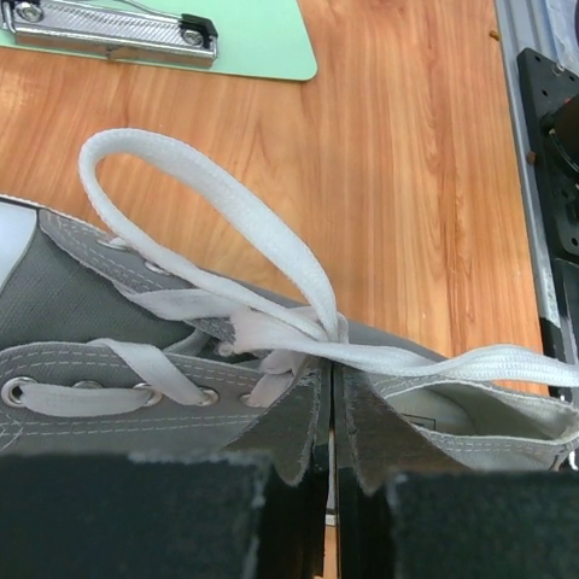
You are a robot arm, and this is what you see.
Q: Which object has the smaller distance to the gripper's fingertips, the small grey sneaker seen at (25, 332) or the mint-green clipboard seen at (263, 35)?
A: small grey sneaker
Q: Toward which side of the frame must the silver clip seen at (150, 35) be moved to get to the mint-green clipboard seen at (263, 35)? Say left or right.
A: right
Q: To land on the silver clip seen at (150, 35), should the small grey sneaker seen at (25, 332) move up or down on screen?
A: up
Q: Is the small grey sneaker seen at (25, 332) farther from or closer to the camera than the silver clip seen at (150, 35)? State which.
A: closer
